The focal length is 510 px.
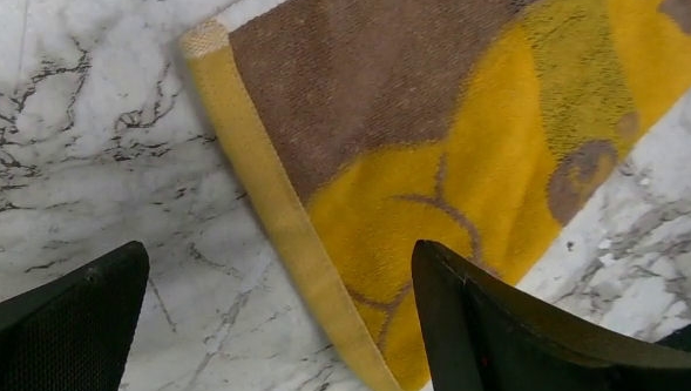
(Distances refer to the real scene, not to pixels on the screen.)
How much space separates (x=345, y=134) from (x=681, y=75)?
0.517ft

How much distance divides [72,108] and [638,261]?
0.29m

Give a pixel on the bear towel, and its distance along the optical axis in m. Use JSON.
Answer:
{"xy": [459, 170], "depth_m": 0.199}

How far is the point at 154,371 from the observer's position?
18.5 centimetres

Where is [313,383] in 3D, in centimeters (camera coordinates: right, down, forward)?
(-1.4, 8.1, 21.9)

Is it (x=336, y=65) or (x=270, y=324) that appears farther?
(x=270, y=324)

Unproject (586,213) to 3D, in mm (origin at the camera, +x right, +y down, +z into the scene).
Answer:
(118, 9, 261)

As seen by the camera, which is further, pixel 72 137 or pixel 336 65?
pixel 336 65

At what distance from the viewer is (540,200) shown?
8.45 inches

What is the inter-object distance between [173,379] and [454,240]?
0.12m

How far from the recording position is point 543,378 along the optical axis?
75 millimetres

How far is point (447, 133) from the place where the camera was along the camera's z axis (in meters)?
0.20

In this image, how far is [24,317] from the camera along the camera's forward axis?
84 mm

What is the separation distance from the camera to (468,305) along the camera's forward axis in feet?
0.34

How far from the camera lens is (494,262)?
215 millimetres

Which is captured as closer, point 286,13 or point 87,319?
point 87,319

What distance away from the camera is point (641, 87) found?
0.22 metres

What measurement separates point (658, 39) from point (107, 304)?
23.4 centimetres
